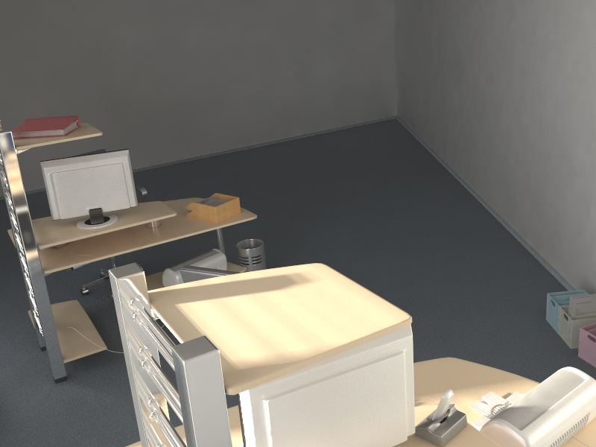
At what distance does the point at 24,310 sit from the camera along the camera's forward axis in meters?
5.11

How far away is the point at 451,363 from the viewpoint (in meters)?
2.65

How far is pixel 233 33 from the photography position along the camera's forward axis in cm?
887

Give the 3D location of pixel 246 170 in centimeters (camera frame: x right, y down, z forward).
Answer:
(-65, -66, 832)

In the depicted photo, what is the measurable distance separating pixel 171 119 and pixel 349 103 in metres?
2.85

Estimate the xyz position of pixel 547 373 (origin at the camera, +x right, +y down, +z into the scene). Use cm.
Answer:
(143, 86, 376)

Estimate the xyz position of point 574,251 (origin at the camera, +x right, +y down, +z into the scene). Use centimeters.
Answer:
(193, 19, 456)

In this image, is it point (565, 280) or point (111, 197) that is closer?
point (111, 197)

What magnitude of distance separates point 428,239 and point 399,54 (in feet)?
16.4

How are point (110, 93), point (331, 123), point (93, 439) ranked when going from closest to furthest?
point (93, 439)
point (110, 93)
point (331, 123)

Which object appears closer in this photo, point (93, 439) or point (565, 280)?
point (93, 439)

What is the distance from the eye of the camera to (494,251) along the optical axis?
17.7 feet

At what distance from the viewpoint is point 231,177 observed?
8.08 m

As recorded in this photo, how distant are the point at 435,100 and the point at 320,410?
22.3ft

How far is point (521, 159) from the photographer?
5400mm

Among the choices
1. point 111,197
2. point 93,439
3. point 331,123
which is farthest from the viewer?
point 331,123

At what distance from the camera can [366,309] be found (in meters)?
1.57

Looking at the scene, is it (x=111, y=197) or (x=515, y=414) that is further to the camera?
(x=111, y=197)

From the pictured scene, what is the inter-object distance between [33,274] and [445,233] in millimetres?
3475

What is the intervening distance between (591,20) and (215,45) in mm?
5724

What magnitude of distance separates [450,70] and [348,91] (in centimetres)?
295

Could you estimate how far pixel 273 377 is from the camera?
136 centimetres

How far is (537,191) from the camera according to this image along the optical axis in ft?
16.8
